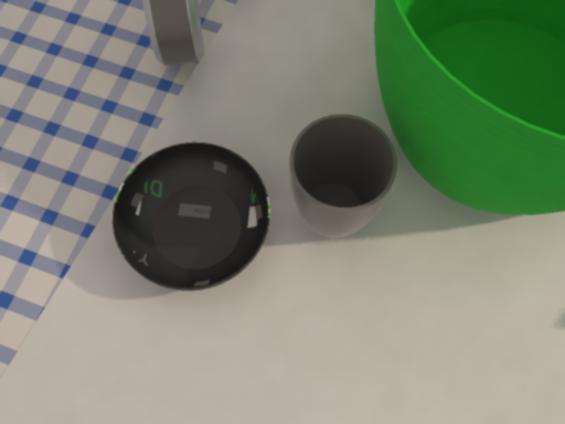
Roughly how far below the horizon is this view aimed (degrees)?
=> 69
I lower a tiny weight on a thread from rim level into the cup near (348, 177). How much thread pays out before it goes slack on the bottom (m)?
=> 0.08
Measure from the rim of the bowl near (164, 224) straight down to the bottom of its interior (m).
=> 0.03
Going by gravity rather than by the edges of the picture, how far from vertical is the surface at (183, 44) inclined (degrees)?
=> 10
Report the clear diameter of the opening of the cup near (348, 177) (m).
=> 0.06
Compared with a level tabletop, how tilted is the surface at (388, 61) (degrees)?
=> 85
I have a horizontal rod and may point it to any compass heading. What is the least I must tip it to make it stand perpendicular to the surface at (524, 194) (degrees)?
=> 9
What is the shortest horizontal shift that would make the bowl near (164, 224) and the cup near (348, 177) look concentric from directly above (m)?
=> 0.10
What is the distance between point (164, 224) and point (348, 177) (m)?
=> 0.14
